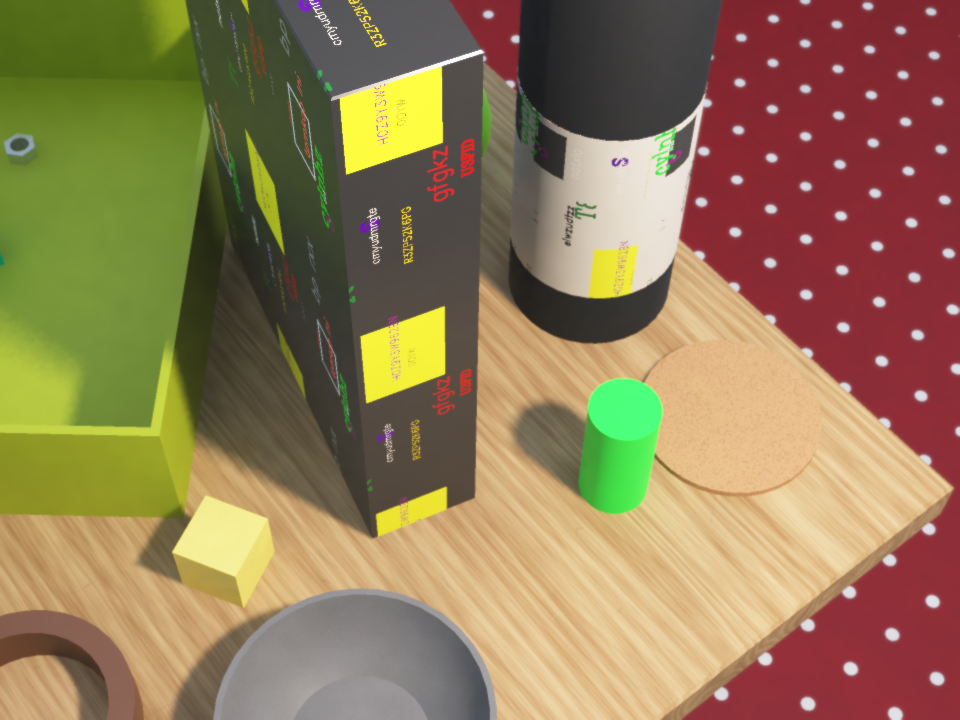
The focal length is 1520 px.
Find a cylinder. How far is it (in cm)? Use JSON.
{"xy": [619, 445], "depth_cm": 69.8}
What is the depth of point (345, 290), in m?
0.584
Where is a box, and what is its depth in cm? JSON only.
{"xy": [360, 224], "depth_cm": 55.1}
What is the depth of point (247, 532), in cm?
70.4
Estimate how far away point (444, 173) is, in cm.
54.9
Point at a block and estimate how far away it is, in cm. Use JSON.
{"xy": [224, 551], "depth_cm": 69.8}
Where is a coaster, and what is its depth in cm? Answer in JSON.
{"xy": [734, 418], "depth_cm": 77.7}
